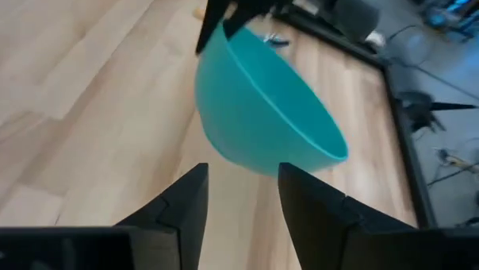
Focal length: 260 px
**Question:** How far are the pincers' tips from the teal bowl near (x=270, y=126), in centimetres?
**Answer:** ~6 cm

